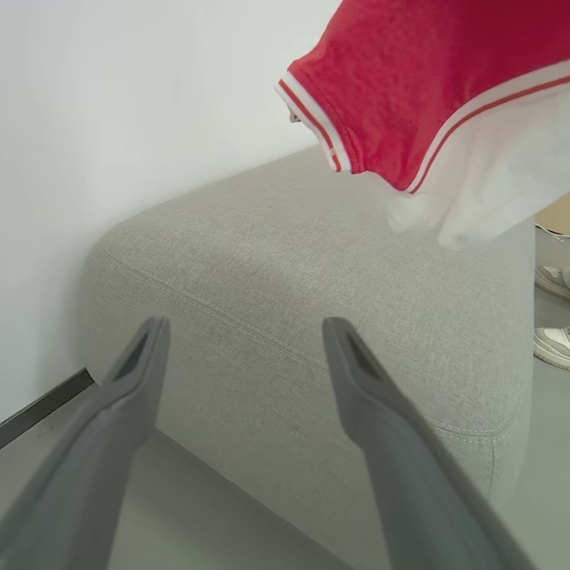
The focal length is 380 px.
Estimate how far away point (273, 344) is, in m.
0.373
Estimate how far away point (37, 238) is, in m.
0.487
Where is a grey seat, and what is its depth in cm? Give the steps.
Position in the image: (270, 254)
Endpoints: (86, 269), (527, 426)
Size in pixels = √((527 - 86)² + (426 - 269)²) = 468 px
Real size ≈ 50.4 cm
Depth = focal length · real size / size in pixels = 380 · 50.4 / 468 = 40.9 cm
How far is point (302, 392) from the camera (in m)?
0.360
